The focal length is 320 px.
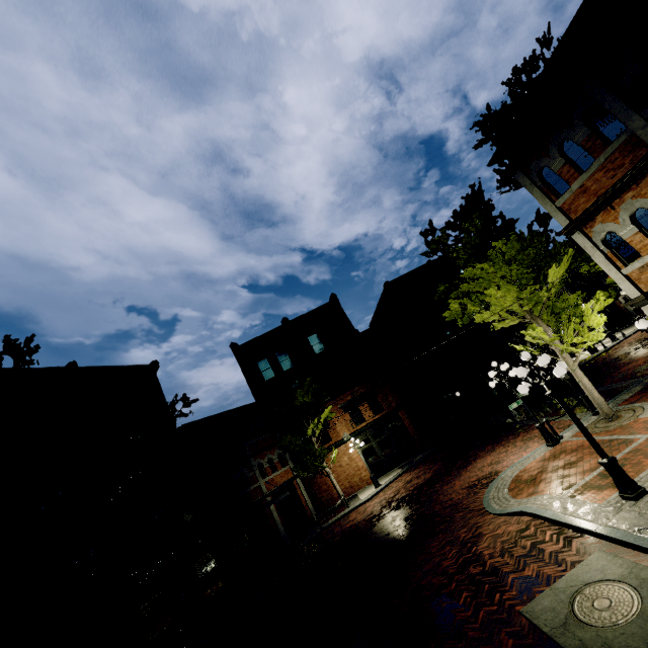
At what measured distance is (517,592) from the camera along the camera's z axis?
257 inches

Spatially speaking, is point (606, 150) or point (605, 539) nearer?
point (605, 539)

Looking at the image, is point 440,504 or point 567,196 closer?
point 567,196

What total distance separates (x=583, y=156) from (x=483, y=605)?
11.7 metres

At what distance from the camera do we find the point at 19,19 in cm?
7350

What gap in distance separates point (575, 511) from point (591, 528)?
3.04 feet

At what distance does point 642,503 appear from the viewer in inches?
266

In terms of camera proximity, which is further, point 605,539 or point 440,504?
point 440,504

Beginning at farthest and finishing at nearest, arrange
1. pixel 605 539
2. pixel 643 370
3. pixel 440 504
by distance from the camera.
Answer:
pixel 643 370 > pixel 440 504 > pixel 605 539

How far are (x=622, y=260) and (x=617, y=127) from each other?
144 inches

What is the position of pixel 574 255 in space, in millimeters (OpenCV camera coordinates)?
(24085, -6569, 31141)

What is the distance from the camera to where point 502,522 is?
937 centimetres

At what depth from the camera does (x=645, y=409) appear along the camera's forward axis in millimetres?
10945

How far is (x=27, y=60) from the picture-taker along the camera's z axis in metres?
76.1

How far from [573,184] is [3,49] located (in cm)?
11600

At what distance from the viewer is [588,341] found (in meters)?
11.1

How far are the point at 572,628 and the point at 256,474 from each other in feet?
66.7

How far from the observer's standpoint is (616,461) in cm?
723

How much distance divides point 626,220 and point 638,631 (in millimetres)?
9262

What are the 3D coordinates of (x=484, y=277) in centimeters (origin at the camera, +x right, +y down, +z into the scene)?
(628, -180, 1267)

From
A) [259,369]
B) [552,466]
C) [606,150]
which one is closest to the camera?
[606,150]

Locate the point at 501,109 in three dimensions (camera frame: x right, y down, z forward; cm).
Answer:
(908, -1095, 1656)

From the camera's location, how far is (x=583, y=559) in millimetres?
6402
